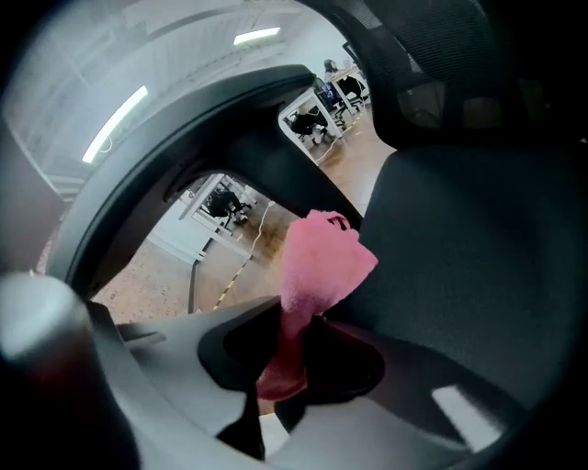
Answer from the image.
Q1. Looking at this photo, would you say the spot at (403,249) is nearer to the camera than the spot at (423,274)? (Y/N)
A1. N

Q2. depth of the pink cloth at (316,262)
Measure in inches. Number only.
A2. 4.2

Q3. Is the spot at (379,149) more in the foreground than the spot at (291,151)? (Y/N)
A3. N

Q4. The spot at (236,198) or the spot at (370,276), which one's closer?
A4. spot at (370,276)

